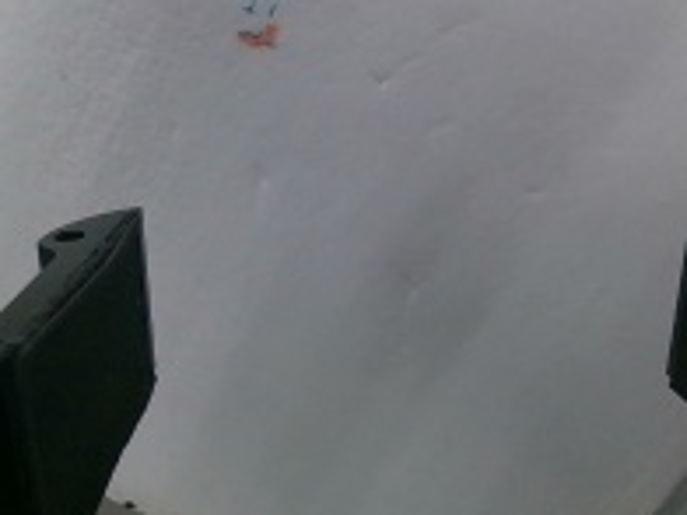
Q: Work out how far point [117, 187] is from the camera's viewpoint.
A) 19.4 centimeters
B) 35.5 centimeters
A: A
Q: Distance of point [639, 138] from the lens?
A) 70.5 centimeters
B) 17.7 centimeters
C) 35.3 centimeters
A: B
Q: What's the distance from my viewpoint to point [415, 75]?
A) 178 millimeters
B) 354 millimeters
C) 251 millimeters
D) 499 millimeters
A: A
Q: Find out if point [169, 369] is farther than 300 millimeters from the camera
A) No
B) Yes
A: A
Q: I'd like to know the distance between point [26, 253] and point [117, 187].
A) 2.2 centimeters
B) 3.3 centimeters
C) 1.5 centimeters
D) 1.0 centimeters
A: B
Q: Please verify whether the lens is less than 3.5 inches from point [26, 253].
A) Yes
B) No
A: B
